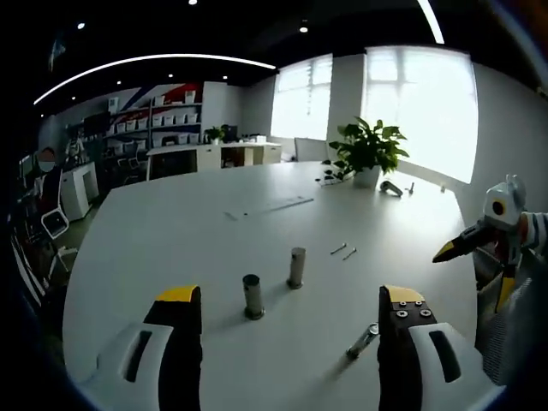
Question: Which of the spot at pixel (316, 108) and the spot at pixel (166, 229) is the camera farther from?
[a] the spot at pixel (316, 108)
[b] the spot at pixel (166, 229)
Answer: [a]

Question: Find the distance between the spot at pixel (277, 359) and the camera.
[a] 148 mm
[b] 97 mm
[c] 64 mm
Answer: [a]

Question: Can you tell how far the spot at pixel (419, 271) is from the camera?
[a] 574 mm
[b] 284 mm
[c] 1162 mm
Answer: [b]

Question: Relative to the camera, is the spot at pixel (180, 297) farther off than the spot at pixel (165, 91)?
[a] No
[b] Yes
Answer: [a]

